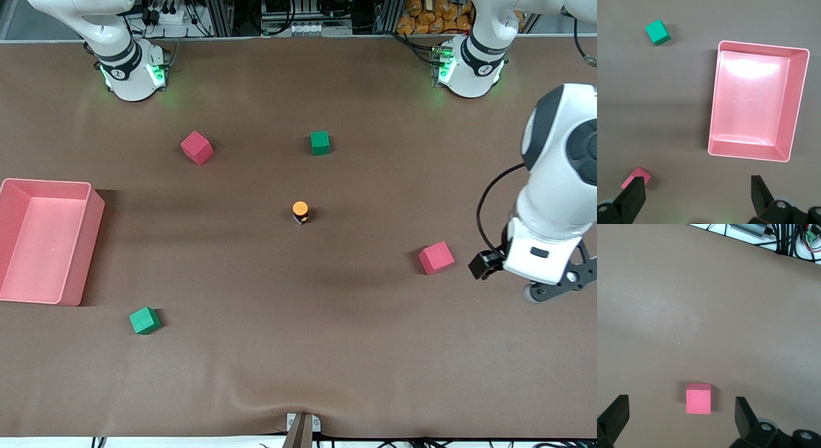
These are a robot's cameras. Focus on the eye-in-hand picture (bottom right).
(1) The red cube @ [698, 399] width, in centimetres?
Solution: approximately 6.2 centimetres
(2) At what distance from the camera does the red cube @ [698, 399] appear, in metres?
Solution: approximately 0.438 metres
